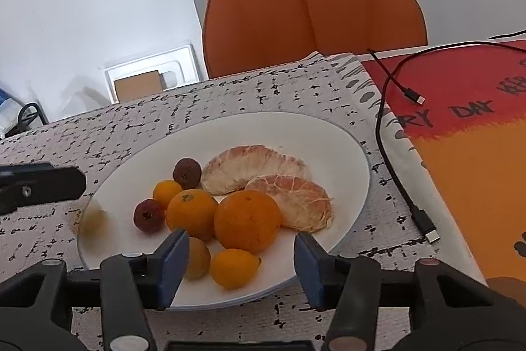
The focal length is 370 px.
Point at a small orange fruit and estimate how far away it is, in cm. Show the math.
Pixel: (233, 268)
Endpoints: (214, 258), (252, 278)
Span in the image = sqrt((252 - 214)^2 + (278 - 258)^2) = 43 px
Real span: about 2.4 cm
Depth = focal length * real span / span in the image = 370 * 2.4 / 43 = 20.7 cm
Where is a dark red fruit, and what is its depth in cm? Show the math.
Pixel: (149, 214)
Endpoints: (149, 199), (149, 233)
Span in the image = 233 - 199 = 34 px
Real span: about 2.5 cm
Depth = focal length * real span / span in the image = 370 * 2.5 / 34 = 27.2 cm
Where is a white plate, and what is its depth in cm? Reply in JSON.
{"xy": [335, 158], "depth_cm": 25.9}
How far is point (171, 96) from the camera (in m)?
0.53
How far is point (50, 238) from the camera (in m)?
0.30
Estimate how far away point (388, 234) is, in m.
0.22
